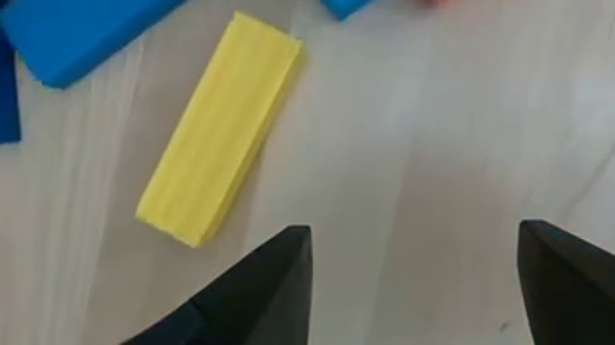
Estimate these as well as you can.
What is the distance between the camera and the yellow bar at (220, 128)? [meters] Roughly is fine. 0.18 m
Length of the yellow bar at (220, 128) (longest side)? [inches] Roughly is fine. 3 in
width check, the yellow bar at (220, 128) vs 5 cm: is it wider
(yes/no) No
